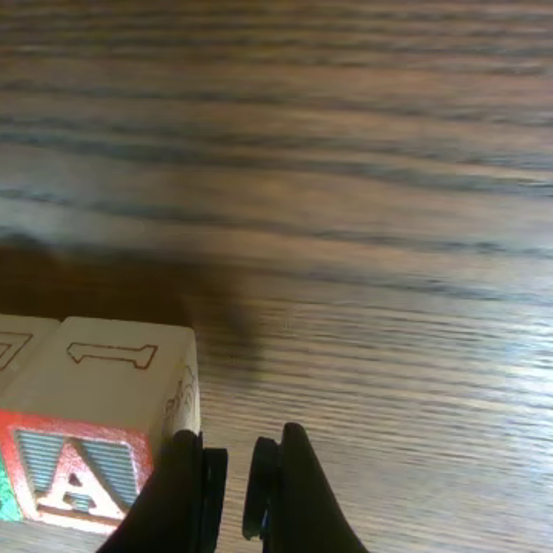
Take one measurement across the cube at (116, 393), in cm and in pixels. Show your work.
Physical span: about 4.5 cm
Edge pixels: (20, 504), (173, 328)
Span in pixels = sqrt((173 - 20)^2 + (504 - 328)^2) = 233 px
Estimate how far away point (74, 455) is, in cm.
8.6
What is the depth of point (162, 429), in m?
0.09
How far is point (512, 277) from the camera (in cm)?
8.6
